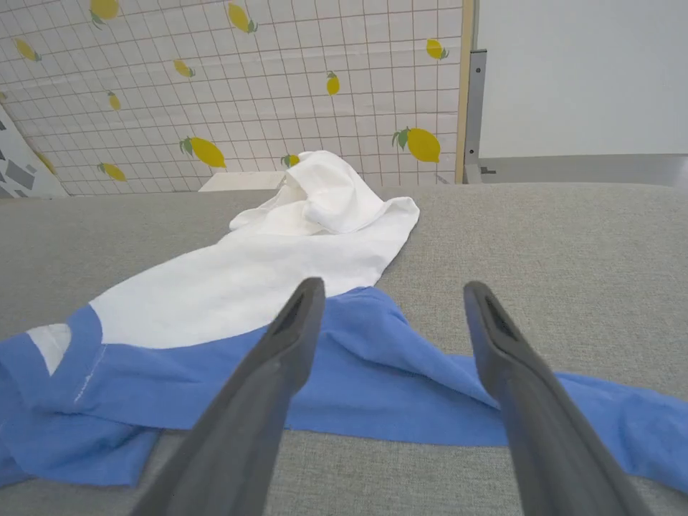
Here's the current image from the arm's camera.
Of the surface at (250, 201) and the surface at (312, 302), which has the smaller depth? Looks like the surface at (312, 302).
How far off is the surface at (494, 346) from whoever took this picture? The depth is 8.0 centimeters.
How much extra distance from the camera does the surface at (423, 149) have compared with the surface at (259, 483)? Something like 79.9 centimeters.
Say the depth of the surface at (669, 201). It's roughly 34.1 centimeters from the lens.
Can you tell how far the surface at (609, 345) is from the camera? 21.7 centimeters.
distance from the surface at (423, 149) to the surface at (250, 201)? Roughly 56.8 centimeters.
